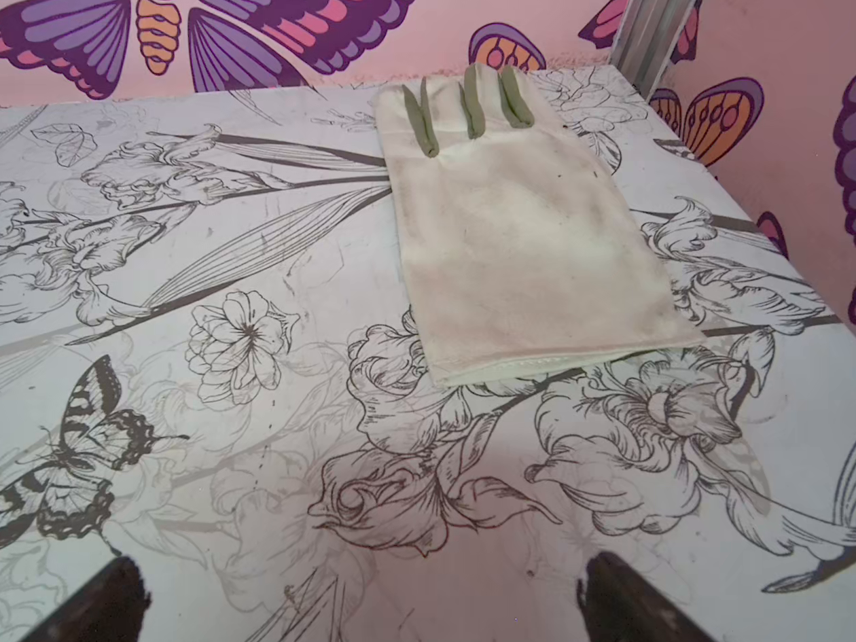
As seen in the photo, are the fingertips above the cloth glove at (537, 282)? no
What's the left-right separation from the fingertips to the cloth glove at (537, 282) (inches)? right by 3.5
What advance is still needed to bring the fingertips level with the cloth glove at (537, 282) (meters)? 0.159
